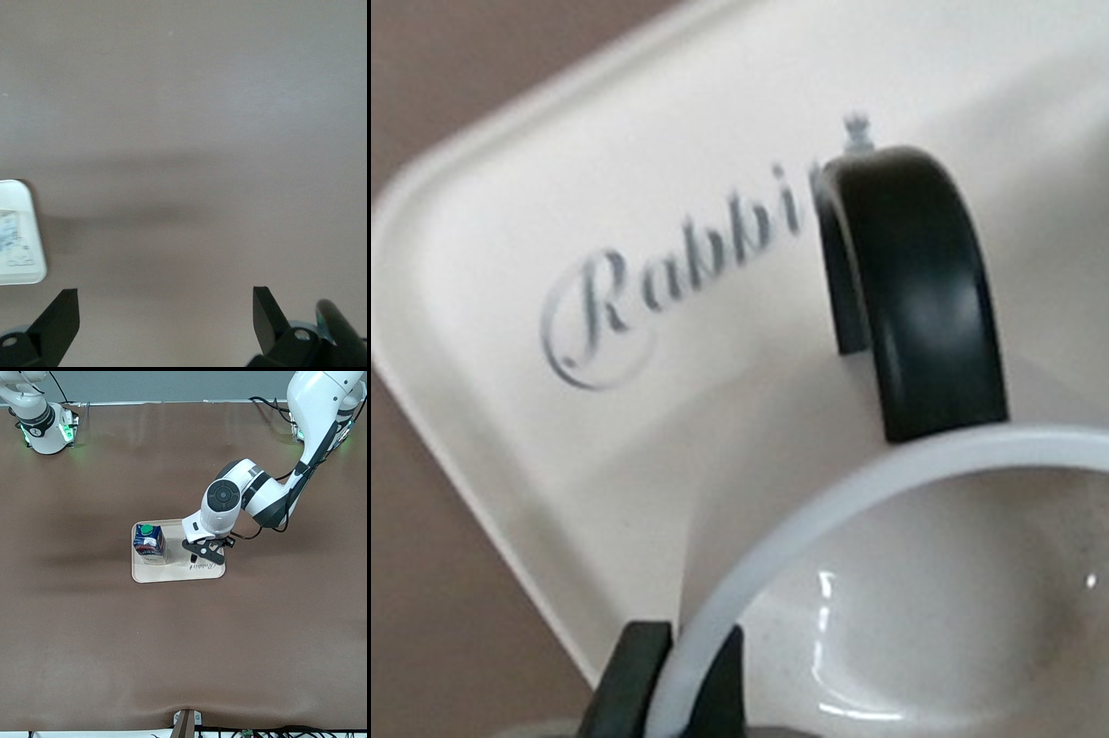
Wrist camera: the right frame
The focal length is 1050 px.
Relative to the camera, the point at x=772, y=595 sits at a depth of 21.2 cm.
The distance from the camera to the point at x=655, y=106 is 21.9 cm.
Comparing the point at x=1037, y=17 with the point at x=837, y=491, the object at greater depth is the point at x=1037, y=17.
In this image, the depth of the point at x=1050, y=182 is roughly 22.8 cm.
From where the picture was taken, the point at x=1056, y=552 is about 20.5 cm away.
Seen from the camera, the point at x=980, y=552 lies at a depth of 21.3 cm.
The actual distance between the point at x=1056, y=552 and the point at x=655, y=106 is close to 12.2 cm.
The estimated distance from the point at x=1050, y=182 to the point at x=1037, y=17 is 3.5 cm.
